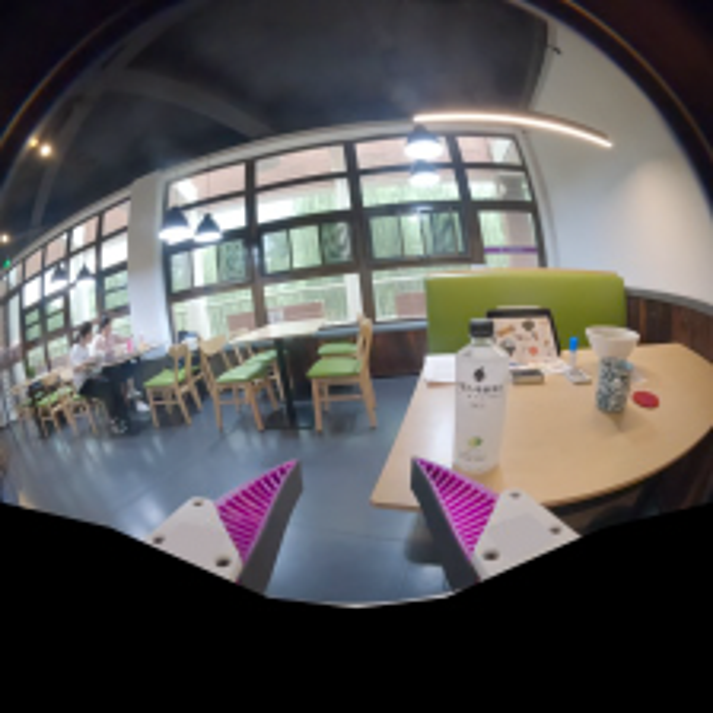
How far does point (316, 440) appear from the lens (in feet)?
6.494

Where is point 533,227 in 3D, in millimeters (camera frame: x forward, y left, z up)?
(2707, -2206, 1607)

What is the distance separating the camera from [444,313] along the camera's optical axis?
1401 millimetres

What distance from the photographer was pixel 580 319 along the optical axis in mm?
1161

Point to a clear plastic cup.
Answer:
[612,370]

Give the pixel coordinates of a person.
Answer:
(84,351)

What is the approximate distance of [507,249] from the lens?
112.30 inches

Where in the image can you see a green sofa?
(526, 307)

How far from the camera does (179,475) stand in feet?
4.803

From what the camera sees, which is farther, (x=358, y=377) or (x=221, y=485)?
(x=358, y=377)

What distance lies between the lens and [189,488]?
4.435 ft

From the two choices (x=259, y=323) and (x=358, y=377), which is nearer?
(x=358, y=377)

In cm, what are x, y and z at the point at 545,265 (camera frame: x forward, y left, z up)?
(274.1, -233.5, 111.0)

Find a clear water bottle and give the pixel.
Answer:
(482, 405)

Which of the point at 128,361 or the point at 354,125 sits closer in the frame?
the point at 128,361

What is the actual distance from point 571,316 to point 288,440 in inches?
81.82

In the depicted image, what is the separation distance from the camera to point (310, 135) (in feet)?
8.257

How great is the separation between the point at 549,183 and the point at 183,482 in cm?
440.6

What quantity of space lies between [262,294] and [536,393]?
325.4cm

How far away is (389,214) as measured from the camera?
2.984 m

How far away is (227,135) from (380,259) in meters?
2.537

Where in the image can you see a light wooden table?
(606, 453)
